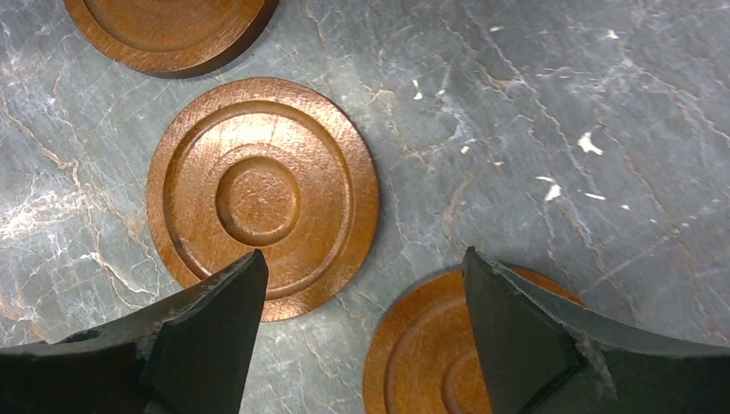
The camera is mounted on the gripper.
Check which of the spot at pixel <451, 284> and the spot at pixel <105, 206> is farther from the camera. Answer in a sentence.
Answer: Of the spot at pixel <451, 284> and the spot at pixel <105, 206>, the one sitting further away is the spot at pixel <105, 206>.
10 centimeters — is the spot at pixel <117, 172> closer than that to the camera? Write 1 for yes and 0 for no.
Answer: 0
Between the spot at pixel <497, 289> and the spot at pixel <91, 254>, what's closest to the camera? Answer in a sentence.
Answer: From the camera's viewpoint, the closer of the spot at pixel <497, 289> and the spot at pixel <91, 254> is the spot at pixel <497, 289>.
Depth estimate for the spot at pixel <493, 120>, please. Answer in a sentence.
Answer: From the viewpoint of this photo, the spot at pixel <493, 120> is 17.9 centimeters away.
distance camera the spot at pixel <133, 20>
Answer in a sentence.
Answer: The distance between the lens and the spot at pixel <133, 20> is 19.3 centimeters.
